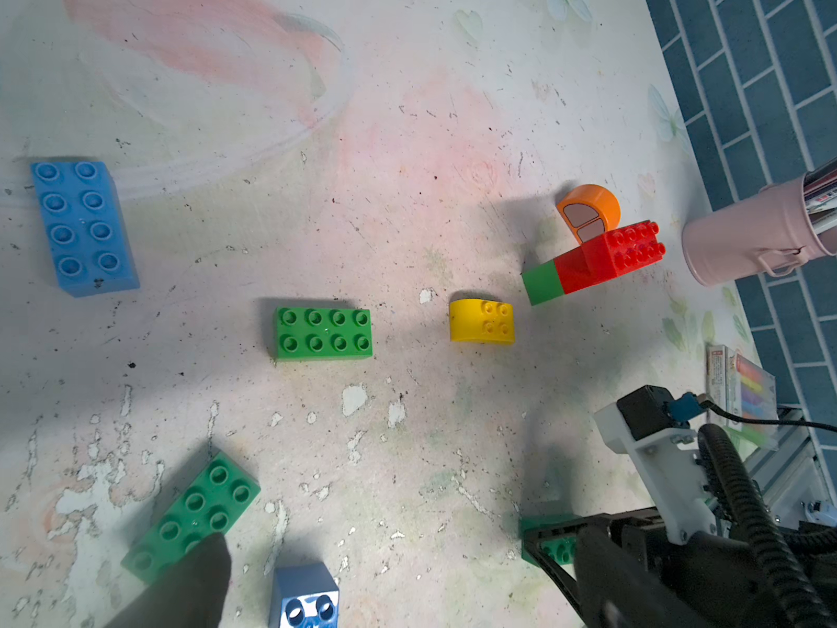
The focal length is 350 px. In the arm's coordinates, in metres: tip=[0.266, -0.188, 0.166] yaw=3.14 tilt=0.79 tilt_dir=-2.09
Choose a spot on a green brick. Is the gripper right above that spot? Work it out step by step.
Green brick: at (222, 491)
Spot straight below the gripper: (298, 463)
Offset right in the image ≈ -0.043 m
Offset up in the image ≈ -0.010 m
Image right, in the arm's axes = (cos(yaw), sin(yaw)) = (cos(3.14), sin(3.14)) = (-1.000, 0.002)
Image up, in the arm's axes = (-sin(yaw), cos(yaw)) = (-0.002, -1.000)
Move = offset right · image right + offset up · image up = -0.043 · (-1.000, 0.002) + (-0.010) · (-0.002, -1.000) = (0.043, 0.010) m
Target = tip + move = (0.266, -0.188) + (0.043, 0.010) = (0.309, -0.178) m
Distance to move = √(0.043² + 0.010²) = 0.044 m
Lined up (within 0.02 m)? 0.044 ≥ 0.02, so no
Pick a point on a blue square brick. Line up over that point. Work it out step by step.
Blue square brick: at (76, 190)
Spot straight below the gripper: (298, 463)
Offset right in the image ≈ -0.126 m
Offset up in the image ≈ 0.140 m
Image right, in the arm's axes = (cos(yaw), sin(yaw)) = (cos(3.14), sin(3.14)) = (-1.000, 0.002)
Image up, in the arm's axes = (-sin(yaw), cos(yaw)) = (-0.002, -1.000)
Move = offset right · image right + offset up · image up = -0.126 · (-1.000, 0.002) + 0.140 · (-0.002, -1.000) = (0.126, -0.140) m
Target = tip + move = (0.266, -0.188) + (0.126, -0.140) = (0.392, -0.328) m
Distance to move = √(0.126² + (-0.140)²) = 0.188 m
Lined up before moving (within 0.02 m)? 0.188 ≥ 0.02, so no
